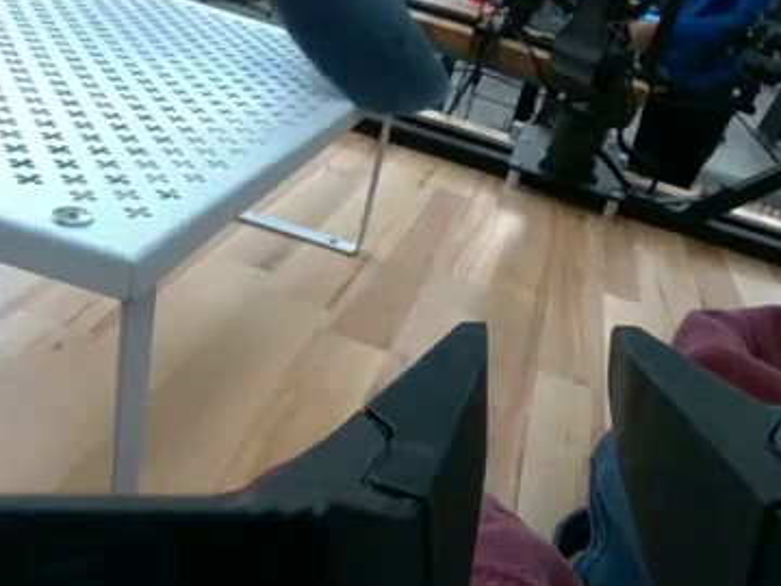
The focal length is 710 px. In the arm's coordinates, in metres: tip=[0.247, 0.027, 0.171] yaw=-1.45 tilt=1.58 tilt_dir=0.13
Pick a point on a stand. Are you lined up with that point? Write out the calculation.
Stand: at (33, 92)
Where the gripper would land, going straight down: below the image
Error right in the image ≈ -0.175 m
Error up in the image ≈ 0.156 m
Image right, in the arm's axes = (cos(yaw), sin(yaw)) = (cos(-1.45), sin(-1.45)) = (0.121, -0.993)
Image up, in the arm's axes = (-sin(yaw), cos(yaw)) = (0.993, 0.121)
Move = error right × image right + error up × image up = -0.175 × (0.121, -0.993) + 0.156 × (0.993, 0.121) = (0.134, 0.193) m
Target = tip + move = (0.247, 0.027) + (0.134, 0.193) = (0.381, 0.220) m
Length of the move = √(0.134² + 0.193²) = 0.235 m
Lined up (within 0.02 m)? 0.235 ≥ 0.02, so no
